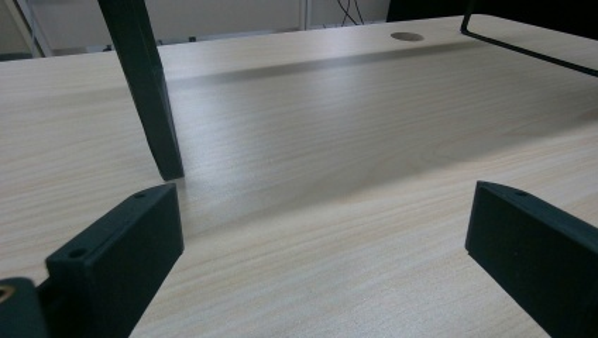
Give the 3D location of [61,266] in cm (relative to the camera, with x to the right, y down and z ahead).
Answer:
(-4.2, 1.8, 5.4)

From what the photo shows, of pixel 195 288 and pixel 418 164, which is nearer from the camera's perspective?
pixel 195 288

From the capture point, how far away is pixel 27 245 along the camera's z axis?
0.684 feet

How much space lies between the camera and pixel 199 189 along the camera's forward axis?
0.258 m

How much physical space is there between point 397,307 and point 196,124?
0.271 m

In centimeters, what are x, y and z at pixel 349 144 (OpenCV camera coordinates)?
(5.4, -2.5, 31.9)

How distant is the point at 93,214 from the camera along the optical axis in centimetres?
23.3

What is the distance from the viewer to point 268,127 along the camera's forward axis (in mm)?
343

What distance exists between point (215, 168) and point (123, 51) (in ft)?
0.399

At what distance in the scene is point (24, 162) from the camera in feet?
0.934

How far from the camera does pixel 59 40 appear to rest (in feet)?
4.207

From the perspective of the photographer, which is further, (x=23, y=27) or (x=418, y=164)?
(x=23, y=27)

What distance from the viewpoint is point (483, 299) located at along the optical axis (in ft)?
0.607

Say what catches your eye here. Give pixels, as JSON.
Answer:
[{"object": "shelf leg", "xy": [148, 90]}]

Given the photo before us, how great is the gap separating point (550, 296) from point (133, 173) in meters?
0.292

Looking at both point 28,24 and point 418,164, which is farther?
point 28,24

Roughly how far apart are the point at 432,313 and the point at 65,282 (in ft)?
0.600

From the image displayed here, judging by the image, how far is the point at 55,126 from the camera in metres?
0.341
